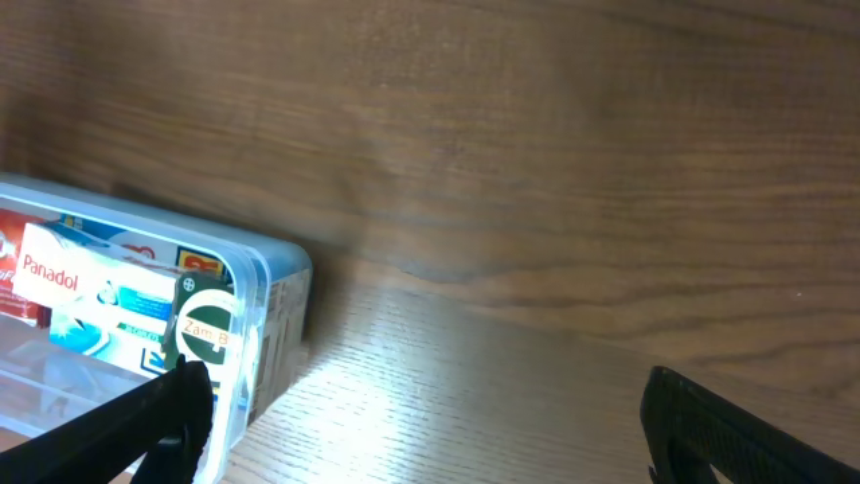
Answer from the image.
sideways offset the container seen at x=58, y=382 vs gripper
Round it. Say it as you would aloud. Answer: twenty-seven centimetres left
